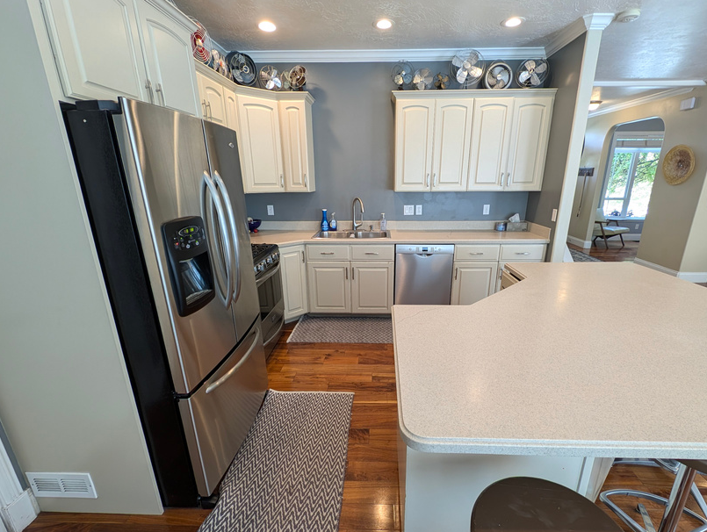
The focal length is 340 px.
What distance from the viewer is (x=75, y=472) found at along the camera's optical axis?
1.52 metres

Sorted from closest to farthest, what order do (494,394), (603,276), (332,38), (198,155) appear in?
(494,394), (198,155), (603,276), (332,38)

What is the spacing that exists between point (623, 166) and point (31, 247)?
1018 cm

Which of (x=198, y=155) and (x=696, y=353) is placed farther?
(x=198, y=155)

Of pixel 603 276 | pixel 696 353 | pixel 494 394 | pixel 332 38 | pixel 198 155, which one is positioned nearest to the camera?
pixel 494 394

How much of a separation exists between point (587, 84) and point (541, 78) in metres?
0.59

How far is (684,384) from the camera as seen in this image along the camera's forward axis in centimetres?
87

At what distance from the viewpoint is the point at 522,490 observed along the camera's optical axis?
86 cm

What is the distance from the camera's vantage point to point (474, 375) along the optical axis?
0.94 metres

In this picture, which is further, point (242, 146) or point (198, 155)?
point (242, 146)

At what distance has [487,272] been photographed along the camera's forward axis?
327cm

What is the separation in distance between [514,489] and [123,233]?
4.94 ft

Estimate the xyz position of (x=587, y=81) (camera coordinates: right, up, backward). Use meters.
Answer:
(1.89, 1.47, -2.68)

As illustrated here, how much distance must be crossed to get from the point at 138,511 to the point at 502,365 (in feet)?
5.84

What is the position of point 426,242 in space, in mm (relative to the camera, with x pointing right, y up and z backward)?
(722, 215, -3248)

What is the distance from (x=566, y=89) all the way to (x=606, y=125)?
15.2 ft

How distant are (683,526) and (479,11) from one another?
328 centimetres

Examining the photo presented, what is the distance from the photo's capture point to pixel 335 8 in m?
2.53

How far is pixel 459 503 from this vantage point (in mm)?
1147

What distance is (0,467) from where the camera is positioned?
1.44m

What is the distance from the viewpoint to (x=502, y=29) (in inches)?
111

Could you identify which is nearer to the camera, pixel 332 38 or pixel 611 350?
pixel 611 350

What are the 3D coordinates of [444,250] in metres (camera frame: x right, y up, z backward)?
(0.91, 0.14, -3.25)
